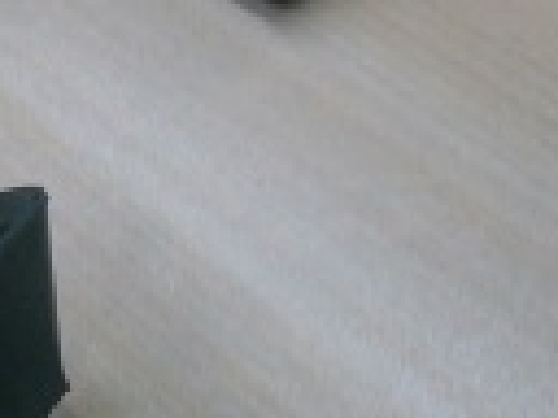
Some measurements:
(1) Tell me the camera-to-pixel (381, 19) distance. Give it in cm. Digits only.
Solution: 13.4
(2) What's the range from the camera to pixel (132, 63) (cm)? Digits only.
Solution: 13.3
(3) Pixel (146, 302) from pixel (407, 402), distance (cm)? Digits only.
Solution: 3.4
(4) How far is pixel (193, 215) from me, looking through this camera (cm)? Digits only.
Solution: 12.2
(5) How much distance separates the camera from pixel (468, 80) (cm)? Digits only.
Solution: 12.9
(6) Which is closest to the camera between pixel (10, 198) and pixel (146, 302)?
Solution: pixel (10, 198)
